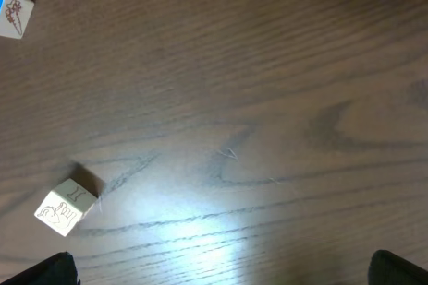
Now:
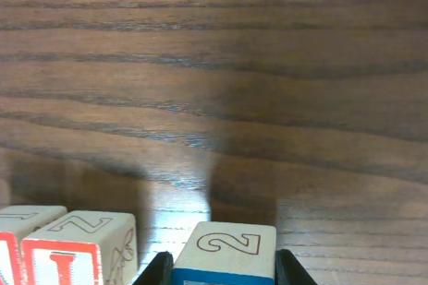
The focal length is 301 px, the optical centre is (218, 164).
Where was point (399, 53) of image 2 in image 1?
out of view
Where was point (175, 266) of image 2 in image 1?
on the gripper
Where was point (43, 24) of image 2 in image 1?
out of view
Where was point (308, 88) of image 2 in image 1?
out of view
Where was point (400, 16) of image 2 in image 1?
out of view
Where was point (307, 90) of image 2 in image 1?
out of view
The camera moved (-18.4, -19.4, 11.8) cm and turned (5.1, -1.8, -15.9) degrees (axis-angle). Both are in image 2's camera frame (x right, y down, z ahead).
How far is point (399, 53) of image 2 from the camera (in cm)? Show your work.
Same point in image 1: out of view, so can't triangulate
Depth by eye ≈ 10.3 cm
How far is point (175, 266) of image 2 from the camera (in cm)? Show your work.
Same point in image 1: it moves with the camera, so can't triangulate
Depth by eye ≈ 8.4 cm
